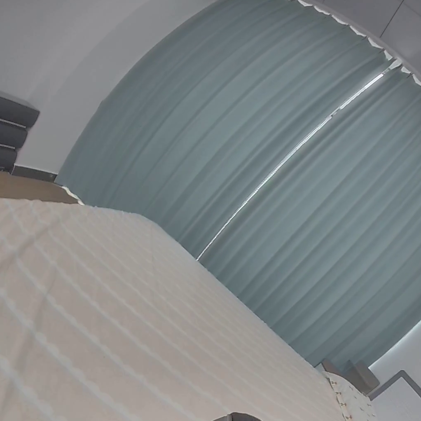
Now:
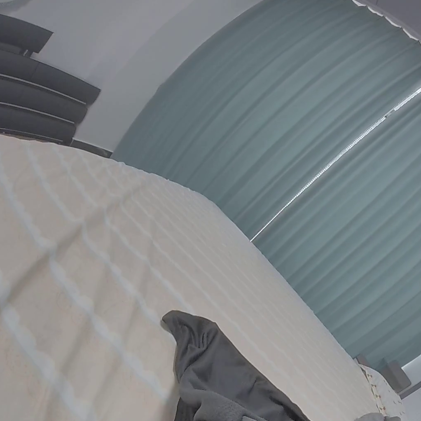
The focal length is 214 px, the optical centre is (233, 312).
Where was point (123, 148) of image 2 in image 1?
[68, 169]
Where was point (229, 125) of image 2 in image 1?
[170, 138]
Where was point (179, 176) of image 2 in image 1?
[123, 194]
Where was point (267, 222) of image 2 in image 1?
[213, 237]
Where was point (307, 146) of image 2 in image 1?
[251, 154]
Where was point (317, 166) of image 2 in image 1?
[262, 173]
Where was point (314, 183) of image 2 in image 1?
[260, 192]
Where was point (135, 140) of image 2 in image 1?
[79, 160]
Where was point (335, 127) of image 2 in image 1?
[279, 132]
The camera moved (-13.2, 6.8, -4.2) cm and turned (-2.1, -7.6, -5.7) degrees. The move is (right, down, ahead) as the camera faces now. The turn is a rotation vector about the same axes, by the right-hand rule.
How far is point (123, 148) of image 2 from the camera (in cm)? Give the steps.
Same point in image 1: (68, 169)
Lens distortion: too large to triangulate
Depth by eye ~ 159.3 cm
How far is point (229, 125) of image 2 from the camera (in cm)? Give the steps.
Same point in image 1: (170, 138)
Lens distortion: too large to triangulate
Depth by eye ~ 132.3 cm
